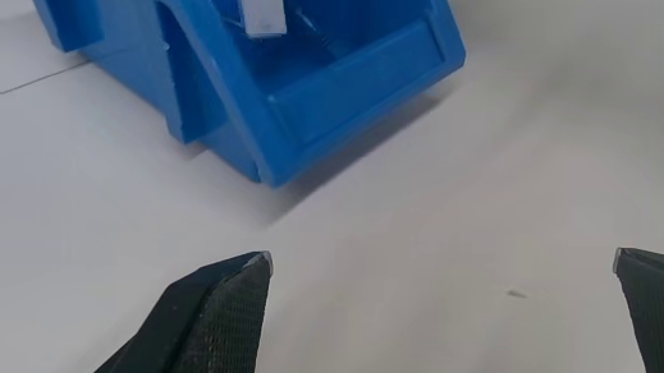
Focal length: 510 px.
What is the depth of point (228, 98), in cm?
17.0
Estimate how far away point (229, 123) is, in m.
0.193
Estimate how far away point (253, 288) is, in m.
0.092
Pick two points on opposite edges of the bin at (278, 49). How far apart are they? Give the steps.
True size ≈ 19.2 cm
Opposite edges: (62, 49), (465, 49)
Size in the image = 465 - 62 = 403 px
